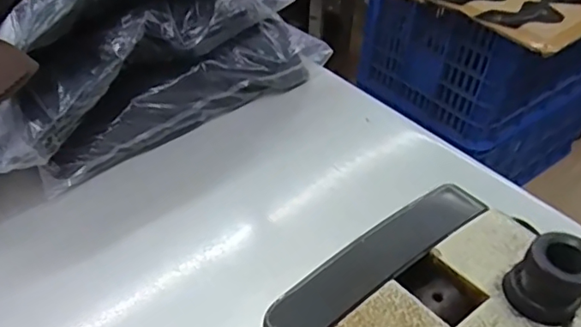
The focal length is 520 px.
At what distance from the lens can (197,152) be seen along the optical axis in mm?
530

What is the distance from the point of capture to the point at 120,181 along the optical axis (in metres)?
0.49

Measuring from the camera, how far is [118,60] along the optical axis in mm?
426

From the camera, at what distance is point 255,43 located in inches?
21.90

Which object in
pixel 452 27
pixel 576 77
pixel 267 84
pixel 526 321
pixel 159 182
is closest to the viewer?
pixel 526 321

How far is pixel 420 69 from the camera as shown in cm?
127.4

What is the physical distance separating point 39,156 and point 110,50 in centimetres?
10.6

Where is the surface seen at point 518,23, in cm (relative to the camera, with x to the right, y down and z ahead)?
(40.3, -24.7, 102.3)

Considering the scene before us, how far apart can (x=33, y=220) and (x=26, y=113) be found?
0.10 meters

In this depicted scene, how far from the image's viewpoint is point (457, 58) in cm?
117.4

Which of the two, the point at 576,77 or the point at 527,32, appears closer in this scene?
the point at 527,32

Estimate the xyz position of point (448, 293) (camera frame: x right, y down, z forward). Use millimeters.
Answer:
(42, 35, 143)

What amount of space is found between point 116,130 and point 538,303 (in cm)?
40.3

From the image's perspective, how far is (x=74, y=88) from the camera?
41.2cm

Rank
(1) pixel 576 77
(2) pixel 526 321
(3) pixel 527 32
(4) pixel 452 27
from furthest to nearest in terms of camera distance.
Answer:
(1) pixel 576 77 > (4) pixel 452 27 > (3) pixel 527 32 > (2) pixel 526 321

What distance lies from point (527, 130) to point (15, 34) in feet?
3.88

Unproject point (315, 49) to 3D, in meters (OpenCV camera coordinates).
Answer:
(0.023, -0.121, 0.583)

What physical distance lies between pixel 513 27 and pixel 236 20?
677 mm

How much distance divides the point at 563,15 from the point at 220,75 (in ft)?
2.56

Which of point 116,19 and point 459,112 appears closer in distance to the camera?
point 116,19

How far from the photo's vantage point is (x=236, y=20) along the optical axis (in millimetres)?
517

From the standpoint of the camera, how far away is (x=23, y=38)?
1.344ft

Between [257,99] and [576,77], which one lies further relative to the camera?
[576,77]
